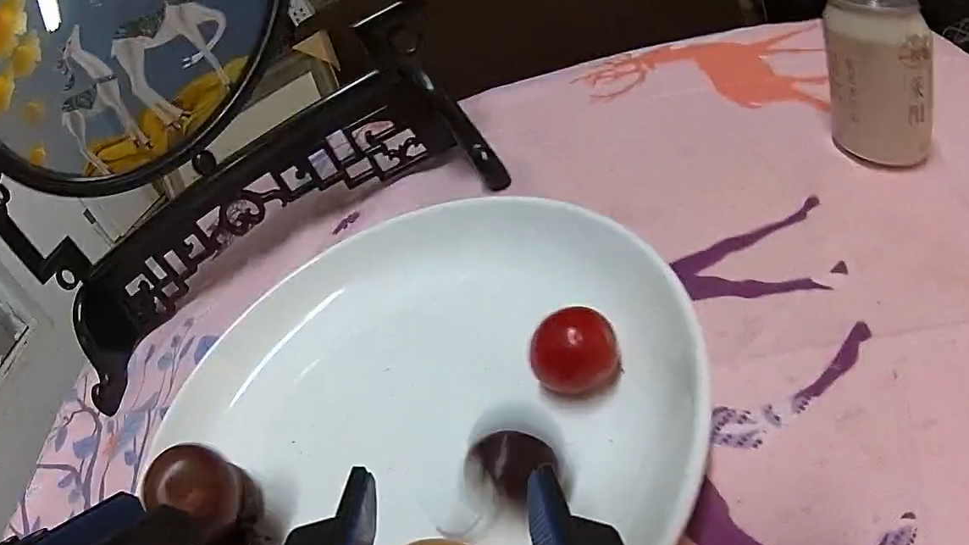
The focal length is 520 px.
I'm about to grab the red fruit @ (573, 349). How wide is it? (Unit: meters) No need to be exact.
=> 0.03m
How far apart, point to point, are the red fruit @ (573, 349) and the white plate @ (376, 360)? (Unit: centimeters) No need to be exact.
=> 11cm
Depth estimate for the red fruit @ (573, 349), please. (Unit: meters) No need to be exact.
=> 0.17m
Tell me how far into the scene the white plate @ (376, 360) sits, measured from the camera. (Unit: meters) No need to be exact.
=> 0.25m
